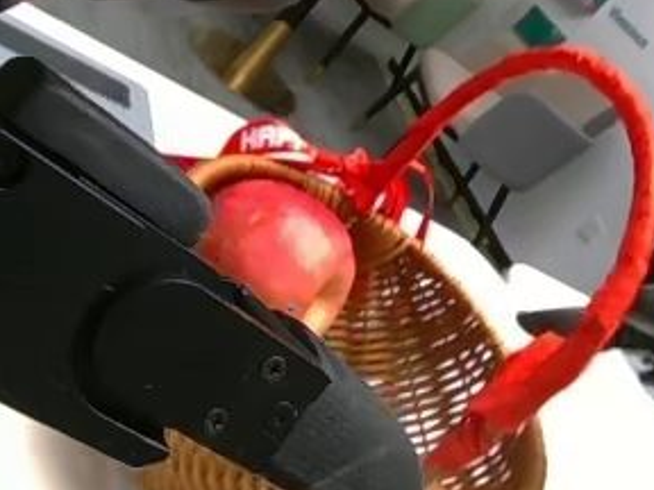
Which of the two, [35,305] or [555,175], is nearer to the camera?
[35,305]

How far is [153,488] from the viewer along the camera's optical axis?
349mm

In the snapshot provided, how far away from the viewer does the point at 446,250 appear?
76.1cm

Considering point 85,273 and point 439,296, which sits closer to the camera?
point 85,273

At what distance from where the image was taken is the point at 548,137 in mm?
2914

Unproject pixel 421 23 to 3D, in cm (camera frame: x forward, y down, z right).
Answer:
(336.9, -84.9, 36.1)

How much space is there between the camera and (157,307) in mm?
101

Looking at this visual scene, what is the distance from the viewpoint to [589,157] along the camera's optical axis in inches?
127.55

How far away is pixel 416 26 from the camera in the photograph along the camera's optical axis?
3.376 meters

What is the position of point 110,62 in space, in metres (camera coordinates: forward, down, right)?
(0.608, -0.124, -0.147)

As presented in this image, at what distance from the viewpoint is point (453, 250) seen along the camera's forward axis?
771 millimetres

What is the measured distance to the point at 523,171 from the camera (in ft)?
9.893

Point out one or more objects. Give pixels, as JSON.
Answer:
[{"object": "apple", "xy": [282, 243]}]

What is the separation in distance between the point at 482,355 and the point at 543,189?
3033 mm

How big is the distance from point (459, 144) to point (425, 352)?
2658 millimetres

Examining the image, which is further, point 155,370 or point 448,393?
point 448,393
